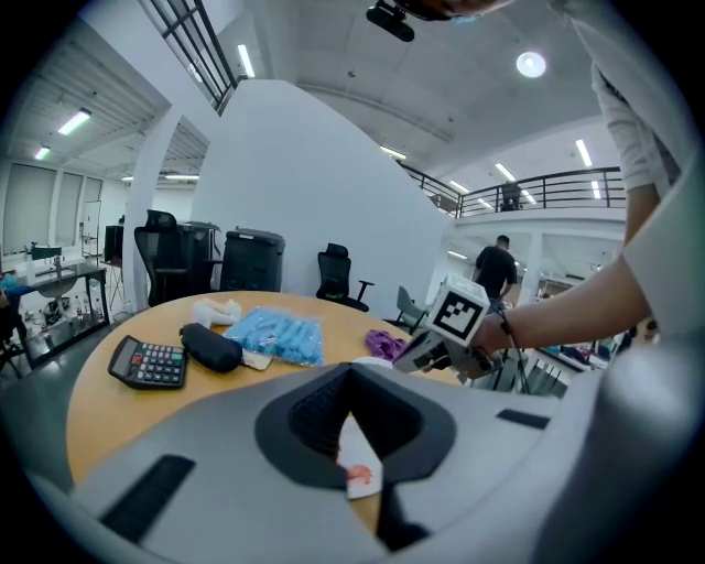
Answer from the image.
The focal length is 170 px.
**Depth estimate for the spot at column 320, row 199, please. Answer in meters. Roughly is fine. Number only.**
2.1

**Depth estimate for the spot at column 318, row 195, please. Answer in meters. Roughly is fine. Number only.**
2.0

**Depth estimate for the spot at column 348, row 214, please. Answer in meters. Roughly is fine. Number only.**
2.2

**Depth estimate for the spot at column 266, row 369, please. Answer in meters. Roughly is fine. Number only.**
0.3

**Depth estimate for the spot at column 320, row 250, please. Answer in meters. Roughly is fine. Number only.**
2.2

